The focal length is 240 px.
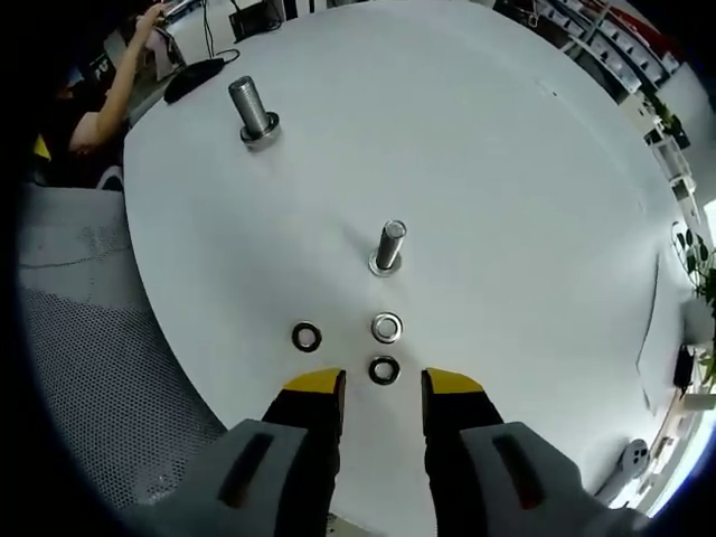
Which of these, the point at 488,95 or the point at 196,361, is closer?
the point at 196,361

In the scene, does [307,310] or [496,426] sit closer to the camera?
[496,426]

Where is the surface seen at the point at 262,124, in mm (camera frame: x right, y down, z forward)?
(-86, -114, 149)

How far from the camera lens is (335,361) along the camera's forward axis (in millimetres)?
145

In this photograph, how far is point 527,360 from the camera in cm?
15.1

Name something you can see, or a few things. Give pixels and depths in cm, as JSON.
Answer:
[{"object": "tabletop", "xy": [526, 200], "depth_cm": 18.1}]

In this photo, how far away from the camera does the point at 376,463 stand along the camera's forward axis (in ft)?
0.425

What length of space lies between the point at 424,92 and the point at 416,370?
10.77 inches

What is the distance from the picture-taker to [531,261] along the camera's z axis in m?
0.169

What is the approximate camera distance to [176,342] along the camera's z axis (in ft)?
0.451

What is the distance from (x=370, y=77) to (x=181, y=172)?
23.1 centimetres

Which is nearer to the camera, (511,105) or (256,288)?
(256,288)

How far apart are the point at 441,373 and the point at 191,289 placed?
0.609ft

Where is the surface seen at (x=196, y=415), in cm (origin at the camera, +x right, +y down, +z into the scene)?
(-14.7, 12.7, 12.8)

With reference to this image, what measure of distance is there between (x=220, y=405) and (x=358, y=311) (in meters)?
0.134

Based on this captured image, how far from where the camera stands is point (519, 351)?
152mm

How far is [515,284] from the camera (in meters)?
0.163

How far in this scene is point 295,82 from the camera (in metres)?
0.200
